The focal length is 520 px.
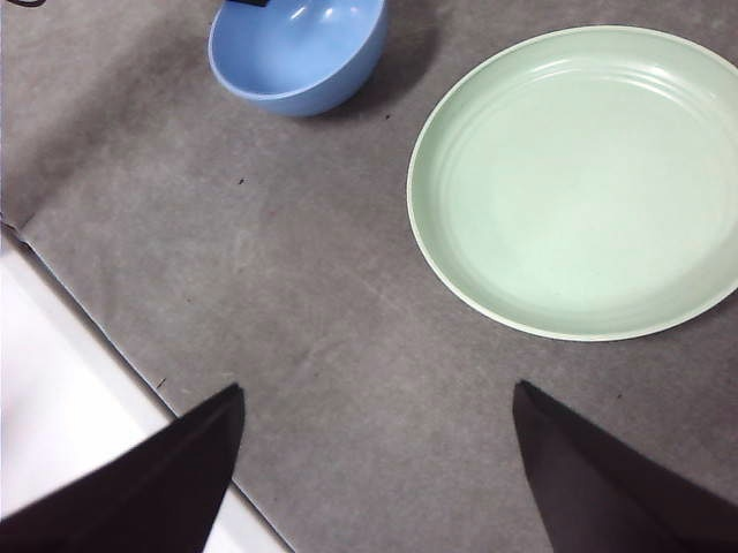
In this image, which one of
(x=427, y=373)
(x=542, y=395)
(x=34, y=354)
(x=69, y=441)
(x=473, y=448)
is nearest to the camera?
(x=542, y=395)

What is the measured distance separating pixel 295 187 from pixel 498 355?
190 millimetres

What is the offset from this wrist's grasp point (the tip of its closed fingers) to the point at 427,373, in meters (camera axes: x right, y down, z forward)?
(0.028, 0.029, 0.182)

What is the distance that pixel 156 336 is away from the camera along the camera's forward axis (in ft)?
1.22

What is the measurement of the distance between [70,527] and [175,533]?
0.97 inches

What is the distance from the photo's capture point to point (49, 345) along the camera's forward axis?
0.40 metres

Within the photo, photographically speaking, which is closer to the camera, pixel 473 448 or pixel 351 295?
pixel 473 448

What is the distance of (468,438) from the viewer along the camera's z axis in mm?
286

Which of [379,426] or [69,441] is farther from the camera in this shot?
[69,441]

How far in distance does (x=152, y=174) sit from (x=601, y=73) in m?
0.34

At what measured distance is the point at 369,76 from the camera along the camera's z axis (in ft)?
1.24

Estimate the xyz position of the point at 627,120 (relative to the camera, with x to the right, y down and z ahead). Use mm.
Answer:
(154, -95, 322)

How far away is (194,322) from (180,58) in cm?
25.6

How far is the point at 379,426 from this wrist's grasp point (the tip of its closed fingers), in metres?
0.19

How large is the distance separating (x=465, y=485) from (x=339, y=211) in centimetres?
19.3

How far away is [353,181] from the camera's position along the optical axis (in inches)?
14.48

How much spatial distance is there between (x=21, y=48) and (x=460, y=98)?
0.50 metres

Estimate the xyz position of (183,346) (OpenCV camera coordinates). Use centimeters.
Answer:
(-13.5, 5.0, 36.2)

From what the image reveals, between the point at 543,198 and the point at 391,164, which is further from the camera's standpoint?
the point at 391,164

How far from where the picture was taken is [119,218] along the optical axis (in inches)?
16.63

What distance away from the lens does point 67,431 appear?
1.192ft

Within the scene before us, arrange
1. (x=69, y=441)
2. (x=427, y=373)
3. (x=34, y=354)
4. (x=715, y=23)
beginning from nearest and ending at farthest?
(x=427, y=373) < (x=715, y=23) < (x=69, y=441) < (x=34, y=354)

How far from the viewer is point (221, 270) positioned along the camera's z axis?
1.230ft

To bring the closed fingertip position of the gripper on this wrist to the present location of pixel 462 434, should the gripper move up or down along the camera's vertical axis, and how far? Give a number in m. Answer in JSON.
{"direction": "down", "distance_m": 0.059}

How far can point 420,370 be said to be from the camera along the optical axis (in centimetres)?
30.7

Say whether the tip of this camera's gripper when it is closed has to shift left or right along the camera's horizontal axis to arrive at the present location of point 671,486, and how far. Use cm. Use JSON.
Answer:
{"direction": "right", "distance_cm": 4.2}

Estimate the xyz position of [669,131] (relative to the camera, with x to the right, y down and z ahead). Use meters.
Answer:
(0.174, -0.086, 0.312)
